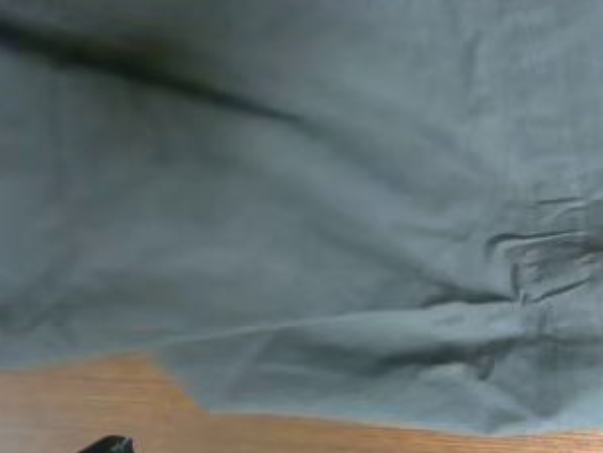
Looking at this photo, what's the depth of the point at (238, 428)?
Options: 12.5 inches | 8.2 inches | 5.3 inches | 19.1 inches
12.5 inches

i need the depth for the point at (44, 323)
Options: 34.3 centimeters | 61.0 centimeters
34.3 centimeters

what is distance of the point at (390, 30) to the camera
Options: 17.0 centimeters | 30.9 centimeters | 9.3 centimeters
30.9 centimeters

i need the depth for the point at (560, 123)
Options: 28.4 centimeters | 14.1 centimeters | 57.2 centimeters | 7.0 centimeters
28.4 centimeters

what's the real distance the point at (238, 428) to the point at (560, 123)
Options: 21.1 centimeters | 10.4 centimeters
21.1 centimeters

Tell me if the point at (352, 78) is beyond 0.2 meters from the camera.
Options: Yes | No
Yes

